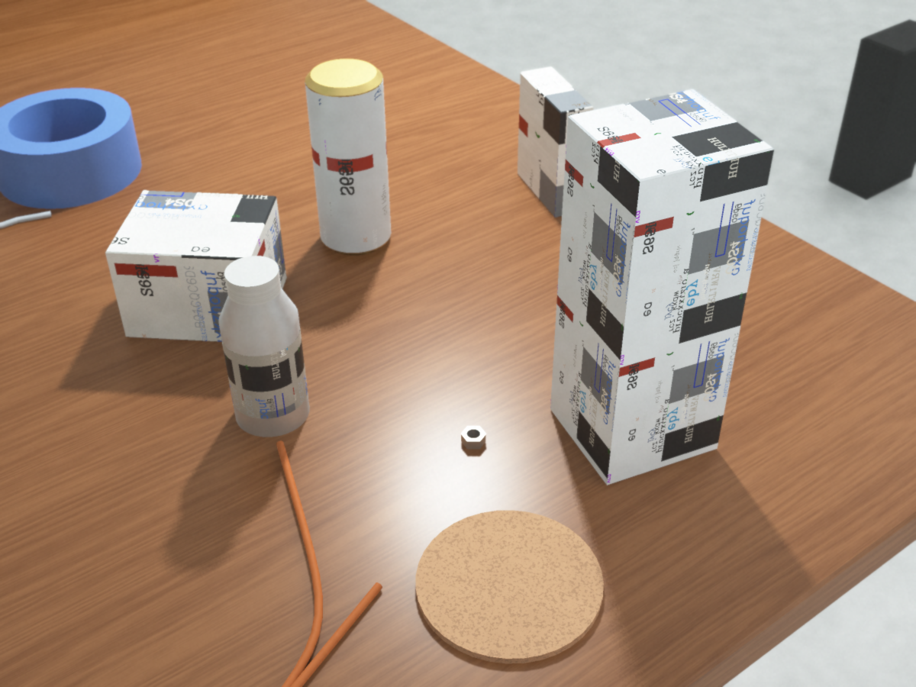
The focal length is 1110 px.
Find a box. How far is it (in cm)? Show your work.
Position in the image: (546, 133)
Endpoints: (553, 214), (557, 73)
Span in pixels = √((557 − 553)² + (214 − 73)²) = 141 px
Real span ≈ 10.7 cm
Distance from the camera = focal length × real span / span in pixels = 1110 × 10.7 / 141 = 84.2 cm
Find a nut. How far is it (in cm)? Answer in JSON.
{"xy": [473, 433], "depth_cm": 66.6}
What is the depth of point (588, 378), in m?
0.620
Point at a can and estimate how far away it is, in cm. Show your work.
Position in the image: (349, 155)
Endpoints: (342, 59), (354, 254)
Span in pixels = √((354 − 342)² + (254 − 59)²) = 195 px
Real span ≈ 14.0 cm
Distance from the camera = focal length × real span / span in pixels = 1110 × 14.0 / 195 = 79.7 cm
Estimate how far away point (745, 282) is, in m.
0.582
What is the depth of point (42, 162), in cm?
85.0
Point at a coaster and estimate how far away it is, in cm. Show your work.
Position in the image: (509, 586)
Endpoints: (415, 586), (603, 586)
Span in pixels = 603 − 415 = 188 px
Real span ≈ 9.7 cm
Distance from the camera = focal length × real span / span in pixels = 1110 × 9.7 / 188 = 57.3 cm
